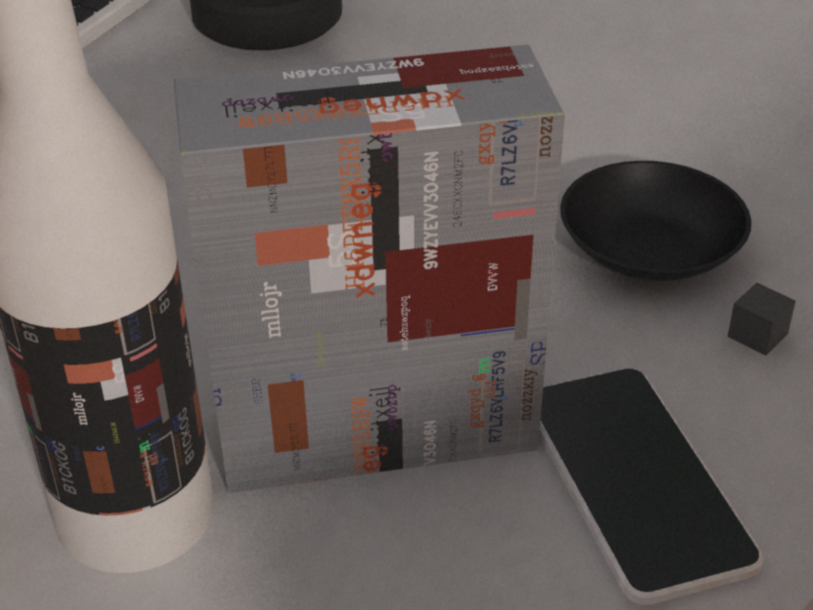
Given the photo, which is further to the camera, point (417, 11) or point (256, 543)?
point (417, 11)

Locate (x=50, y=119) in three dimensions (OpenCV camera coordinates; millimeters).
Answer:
(-128, -67, 478)

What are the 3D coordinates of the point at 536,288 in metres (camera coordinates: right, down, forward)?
(0.059, -0.007, 0.598)

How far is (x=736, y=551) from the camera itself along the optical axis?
607 millimetres

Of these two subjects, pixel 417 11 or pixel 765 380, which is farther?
pixel 417 11

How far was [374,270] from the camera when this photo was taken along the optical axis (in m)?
0.575

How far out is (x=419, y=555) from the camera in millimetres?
618

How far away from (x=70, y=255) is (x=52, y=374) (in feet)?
0.208

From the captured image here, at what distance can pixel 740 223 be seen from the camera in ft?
2.547

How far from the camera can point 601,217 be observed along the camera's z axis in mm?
808

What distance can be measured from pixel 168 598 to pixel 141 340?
13.7 centimetres

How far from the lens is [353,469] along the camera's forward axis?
65.3cm

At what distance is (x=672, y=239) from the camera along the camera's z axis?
0.795m

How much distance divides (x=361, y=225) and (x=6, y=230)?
0.145 m

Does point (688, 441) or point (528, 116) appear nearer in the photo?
point (528, 116)

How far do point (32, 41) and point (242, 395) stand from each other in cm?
20.6

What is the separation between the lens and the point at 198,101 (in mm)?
550
